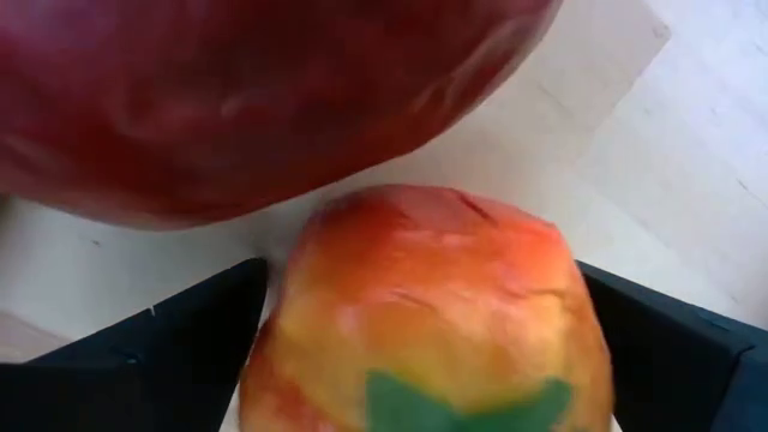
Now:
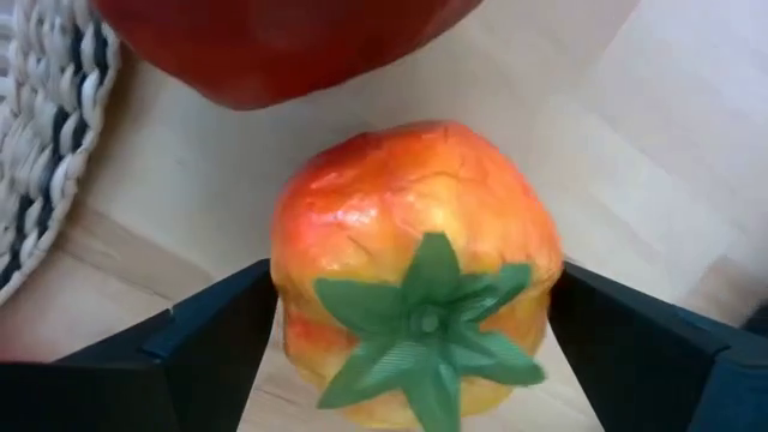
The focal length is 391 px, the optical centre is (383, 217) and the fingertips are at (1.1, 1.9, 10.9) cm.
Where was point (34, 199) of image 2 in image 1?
out of view
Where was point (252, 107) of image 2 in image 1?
[171, 228]
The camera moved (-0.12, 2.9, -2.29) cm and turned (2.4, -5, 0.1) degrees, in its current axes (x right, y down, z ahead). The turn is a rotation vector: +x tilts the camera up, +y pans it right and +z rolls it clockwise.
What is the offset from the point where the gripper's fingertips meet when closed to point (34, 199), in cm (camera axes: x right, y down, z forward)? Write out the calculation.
Same point in image 1: out of view, so can't triangulate
Depth ~ 12.6 cm
Right of the camera ~ -11.4 cm
Down from the camera ~ -0.6 cm
From the fingertips = (right, down, depth) - fingertips = (-11.4, -0.6, 12.6) - (1.1, 1.9, 10.9) = (-12.5, -2.5, 1.7) cm
Between the fingers? no
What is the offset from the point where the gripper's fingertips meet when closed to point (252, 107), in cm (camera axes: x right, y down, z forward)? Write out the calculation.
Same point in image 1: (171, 228)
Lens distortion: small
With the camera's turn undone = (171, 228) rotated by (-2.4, 5, -0.1) degrees = (213, 244)
Shift in y = 244 - 107 = 137 px
Pixels from centre = 244 - 217 = 27 px
Depth = (focal length * move down - pixels from centre * move ahead) / shift = (391 * 2.9 - 27 * (-2.29)) / 137 = (1133.9 - (-61.83)) / 137 = 1195.73 / 137 = 8.7 cm
Right of the camera = (x - centre x) * depth / focal length = (252 - 383) * 8.7 / 391 = -2.9 cm
Down from the camera = (y - centre y) * depth / focal length = (107 - 217) * 8.7 / 391 = -2.4 cm
From the fingertips = (right, down, depth) - fingertips = (-2.9, -2.4, 8.7) - (1.1, 1.9, 10.9) = (-4.0, -4.3, -2.2) cm
Between the fingers? no
